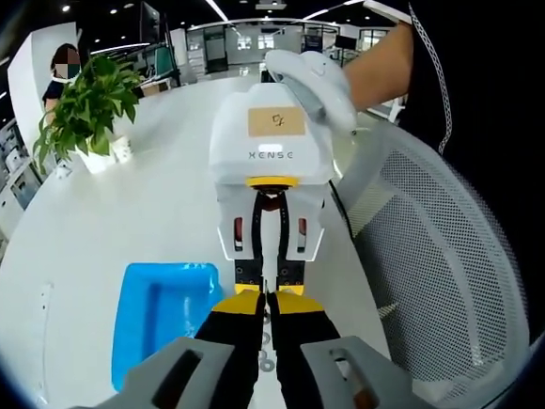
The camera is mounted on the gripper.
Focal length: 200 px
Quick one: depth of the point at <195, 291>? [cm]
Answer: 22.1
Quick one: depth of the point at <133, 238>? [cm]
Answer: 28.0
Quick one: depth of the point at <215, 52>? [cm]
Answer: 407.5
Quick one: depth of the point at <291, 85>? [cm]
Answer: 8.8
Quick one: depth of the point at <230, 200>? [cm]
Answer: 15.0
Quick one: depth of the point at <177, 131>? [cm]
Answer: 58.3
